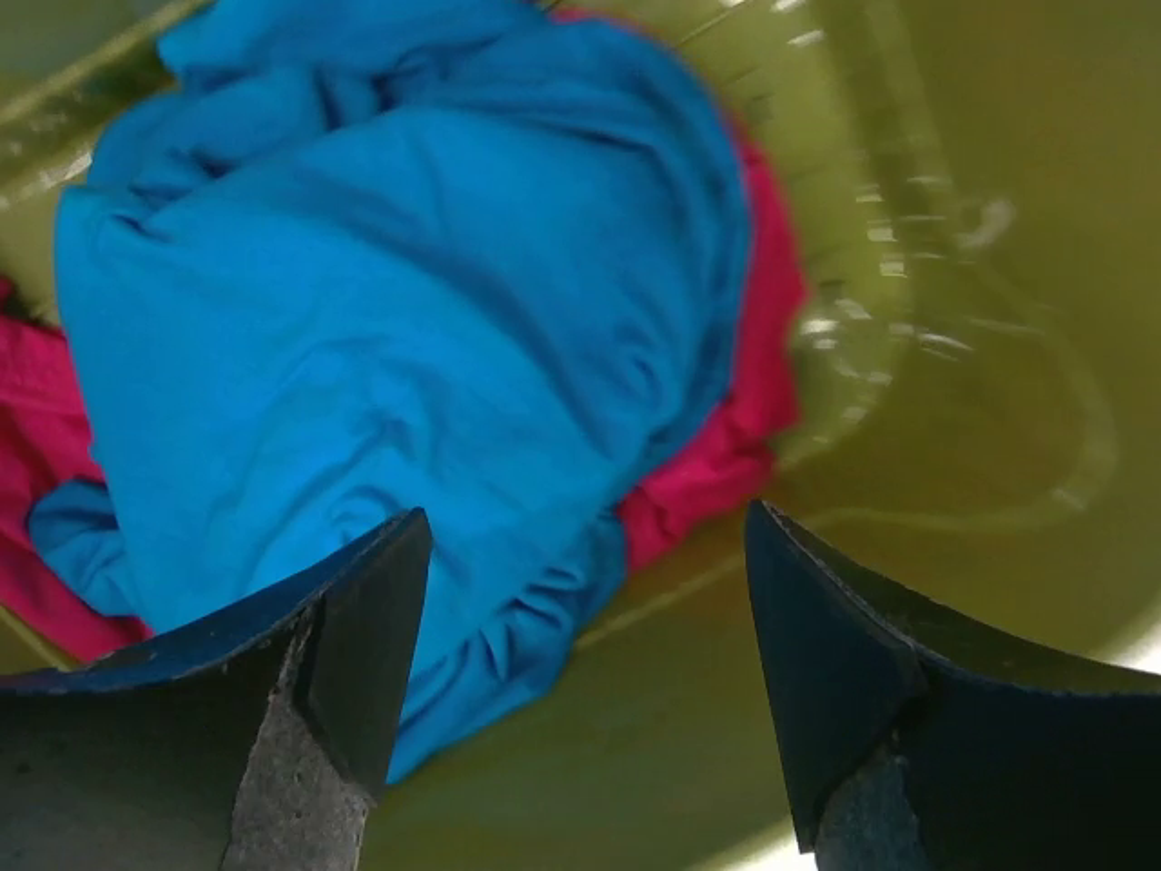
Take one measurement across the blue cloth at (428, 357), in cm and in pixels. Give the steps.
True size ≈ 19.0 cm
Edges: (93, 167), (641, 478)
Size in pixels = √((641 - 93)² + (478 - 167)²) = 630 px
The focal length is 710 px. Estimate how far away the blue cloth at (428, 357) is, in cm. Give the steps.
Distance from the camera = focal length × true size / size in pixels = 710 × 19.0 / 630 = 21.4 cm
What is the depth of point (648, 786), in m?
0.220
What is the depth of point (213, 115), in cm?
19.3
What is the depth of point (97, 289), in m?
0.196
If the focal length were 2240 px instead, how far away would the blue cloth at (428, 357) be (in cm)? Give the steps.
Distance from the camera = focal length × true size / size in pixels = 2240 × 19.0 / 630 = 67.6 cm
